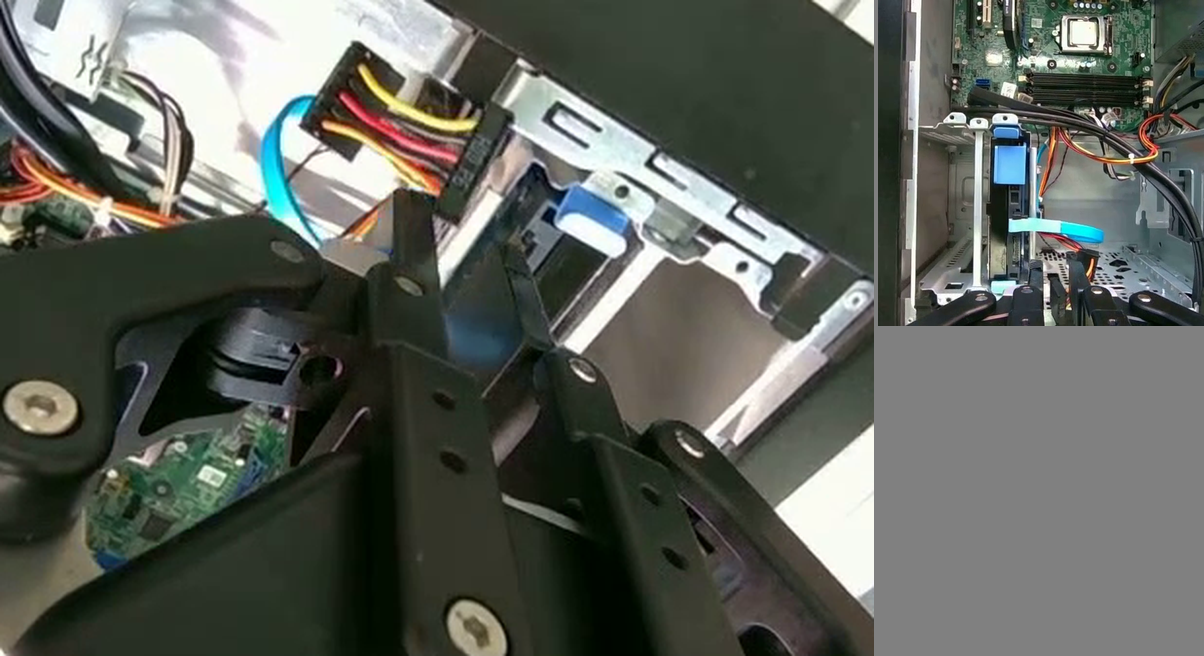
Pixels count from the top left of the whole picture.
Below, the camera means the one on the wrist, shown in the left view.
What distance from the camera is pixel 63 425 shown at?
6.7 cm

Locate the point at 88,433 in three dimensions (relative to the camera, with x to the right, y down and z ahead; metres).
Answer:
(-0.032, 0.010, 0.068)

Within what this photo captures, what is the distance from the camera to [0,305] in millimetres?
75

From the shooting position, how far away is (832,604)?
9.9 centimetres

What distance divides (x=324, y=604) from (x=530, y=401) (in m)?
0.06

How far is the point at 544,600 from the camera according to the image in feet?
0.27

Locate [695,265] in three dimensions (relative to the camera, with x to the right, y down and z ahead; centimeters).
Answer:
(9.3, -2.2, 28.1)

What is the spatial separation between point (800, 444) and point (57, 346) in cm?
17.7

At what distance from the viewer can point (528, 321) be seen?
137 mm

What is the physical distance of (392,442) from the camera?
8.2 cm

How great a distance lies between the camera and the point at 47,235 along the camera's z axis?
32.9 cm

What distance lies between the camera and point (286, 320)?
108mm

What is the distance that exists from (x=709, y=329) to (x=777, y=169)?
0.336ft

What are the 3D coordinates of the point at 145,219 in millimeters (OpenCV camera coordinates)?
(-94, -35, 242)

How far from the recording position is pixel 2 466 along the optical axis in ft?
0.20

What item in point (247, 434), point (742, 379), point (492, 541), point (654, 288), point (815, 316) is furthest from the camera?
point (247, 434)

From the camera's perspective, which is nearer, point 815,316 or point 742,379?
point 815,316

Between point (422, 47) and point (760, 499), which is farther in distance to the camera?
point (422, 47)

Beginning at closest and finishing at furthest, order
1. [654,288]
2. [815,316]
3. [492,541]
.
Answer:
[492,541]
[815,316]
[654,288]

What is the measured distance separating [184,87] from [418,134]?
0.20 meters

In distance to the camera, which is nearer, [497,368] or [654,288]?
[497,368]

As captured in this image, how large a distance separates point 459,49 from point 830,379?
0.12m

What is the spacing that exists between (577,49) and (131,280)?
0.319 feet
